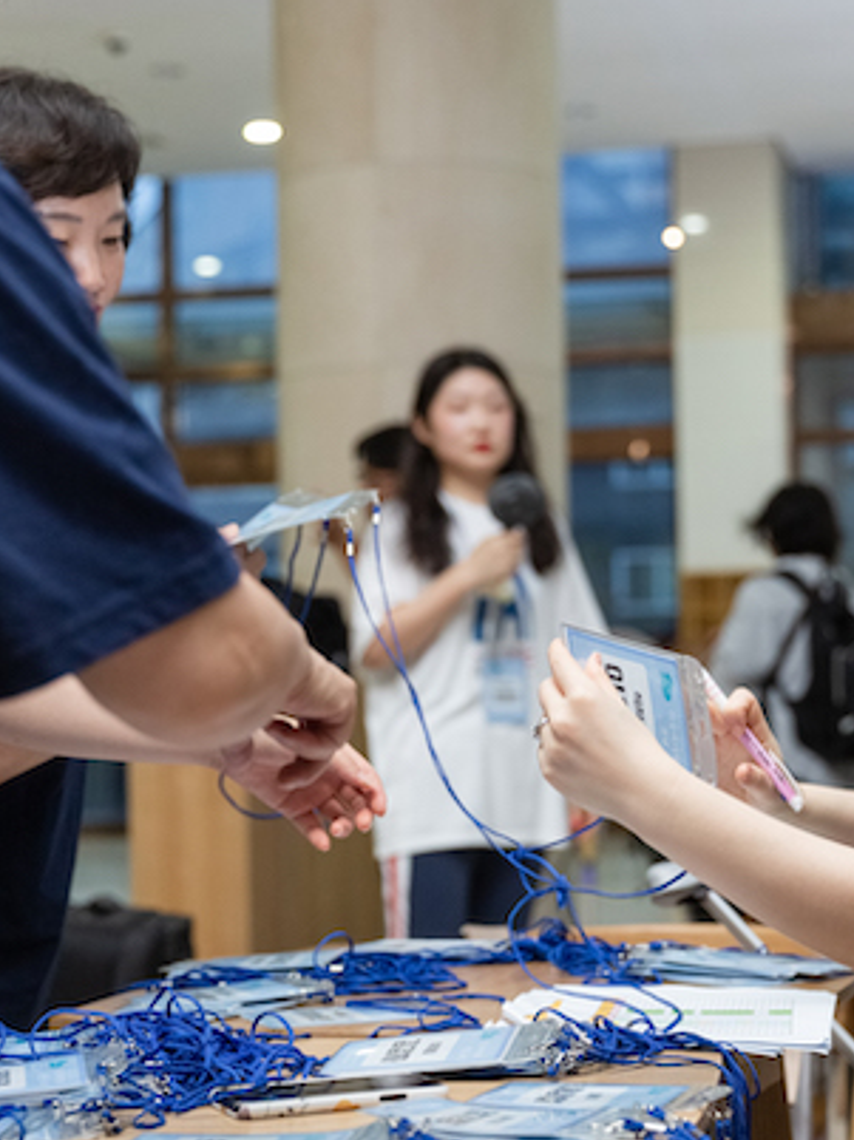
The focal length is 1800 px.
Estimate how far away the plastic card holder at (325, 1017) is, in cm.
159.1
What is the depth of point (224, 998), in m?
1.683
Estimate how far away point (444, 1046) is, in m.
1.332
